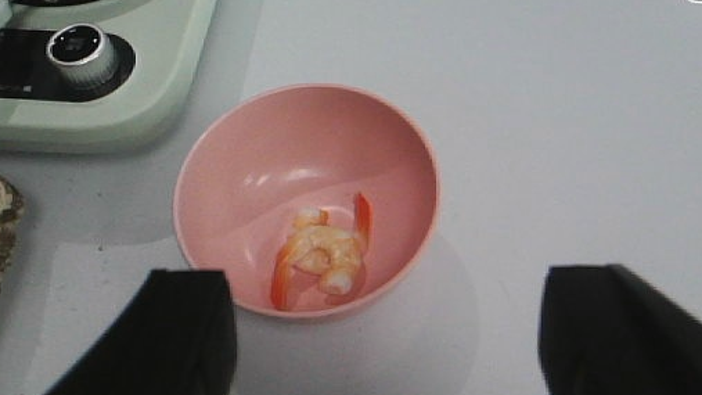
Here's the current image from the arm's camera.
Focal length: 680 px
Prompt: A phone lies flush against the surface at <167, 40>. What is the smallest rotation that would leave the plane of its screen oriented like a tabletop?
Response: 2 deg.

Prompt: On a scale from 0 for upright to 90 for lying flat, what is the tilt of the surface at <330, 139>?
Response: 33 deg.

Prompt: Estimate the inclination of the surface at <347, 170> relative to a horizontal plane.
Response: 38 deg.

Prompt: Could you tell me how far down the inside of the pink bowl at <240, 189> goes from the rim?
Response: 5 cm.

